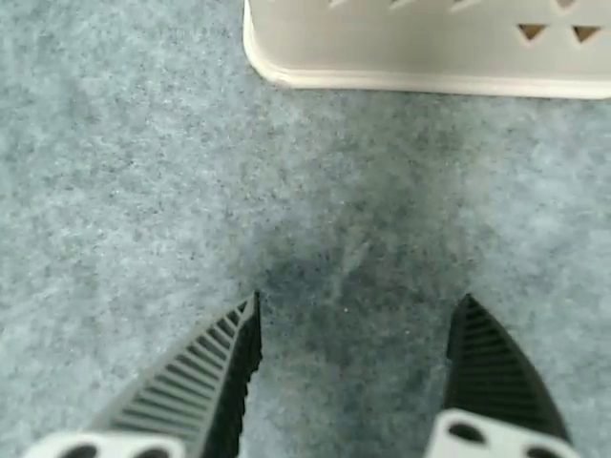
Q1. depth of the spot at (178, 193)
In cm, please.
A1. The estimated depth of the spot at (178, 193) from the camera is 13.2 centimeters.

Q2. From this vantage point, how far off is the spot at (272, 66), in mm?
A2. The z-distance from the camera to the spot at (272, 66) is 134 millimeters.

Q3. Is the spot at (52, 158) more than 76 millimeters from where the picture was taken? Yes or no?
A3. Yes.

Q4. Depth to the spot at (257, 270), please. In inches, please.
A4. The spot at (257, 270) has a depth from the camera of 5.2 inches.

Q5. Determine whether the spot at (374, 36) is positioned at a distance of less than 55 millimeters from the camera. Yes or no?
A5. No.

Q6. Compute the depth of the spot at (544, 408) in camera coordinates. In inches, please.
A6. The estimated depth of the spot at (544, 408) from the camera is 3.0 inches.

